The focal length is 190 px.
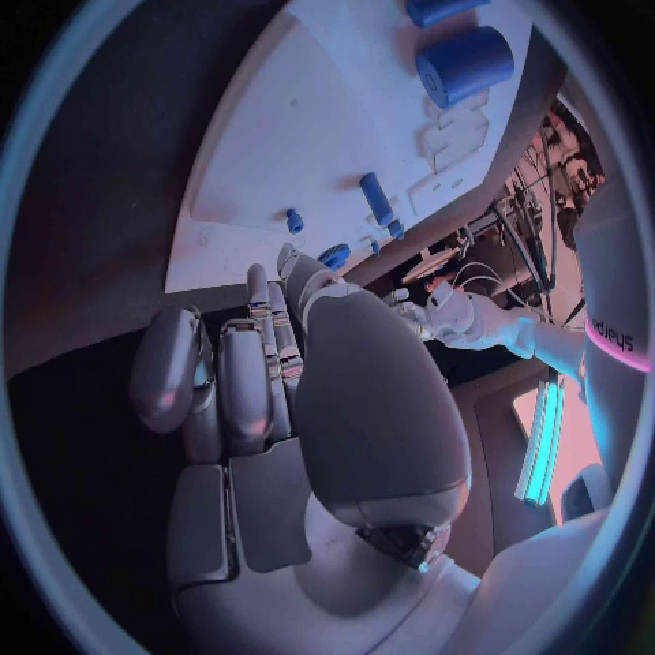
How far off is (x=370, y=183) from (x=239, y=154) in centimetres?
10.8

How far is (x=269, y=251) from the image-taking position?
0.212 m

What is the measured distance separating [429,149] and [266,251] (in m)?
0.197

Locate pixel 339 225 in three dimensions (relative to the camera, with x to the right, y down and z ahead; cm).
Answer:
(2.2, -10.7, 22.9)

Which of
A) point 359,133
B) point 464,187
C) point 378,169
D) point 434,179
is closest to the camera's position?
point 359,133

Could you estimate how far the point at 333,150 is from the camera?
115 mm

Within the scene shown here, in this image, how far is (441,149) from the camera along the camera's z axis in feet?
0.381

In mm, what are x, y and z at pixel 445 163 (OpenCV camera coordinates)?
(129, -138, 137)

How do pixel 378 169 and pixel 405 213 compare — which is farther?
pixel 405 213

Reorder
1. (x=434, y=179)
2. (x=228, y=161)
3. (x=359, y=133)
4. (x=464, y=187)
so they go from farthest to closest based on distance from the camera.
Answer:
(x=464, y=187)
(x=434, y=179)
(x=359, y=133)
(x=228, y=161)

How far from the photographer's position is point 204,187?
0.087 meters

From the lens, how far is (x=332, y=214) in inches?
7.79

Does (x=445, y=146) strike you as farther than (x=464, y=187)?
No

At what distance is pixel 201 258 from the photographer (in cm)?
15.9

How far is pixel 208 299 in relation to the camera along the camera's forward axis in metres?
0.249

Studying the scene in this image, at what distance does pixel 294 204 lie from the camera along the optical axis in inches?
5.90

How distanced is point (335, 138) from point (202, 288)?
8.45 inches

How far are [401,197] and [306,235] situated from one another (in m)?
0.139

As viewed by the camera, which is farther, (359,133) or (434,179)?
(434,179)

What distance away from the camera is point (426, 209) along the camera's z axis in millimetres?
275

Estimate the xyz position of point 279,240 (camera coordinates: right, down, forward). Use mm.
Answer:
(-50, -80, 200)

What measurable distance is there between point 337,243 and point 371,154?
149mm

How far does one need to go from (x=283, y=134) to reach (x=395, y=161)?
0.398 ft
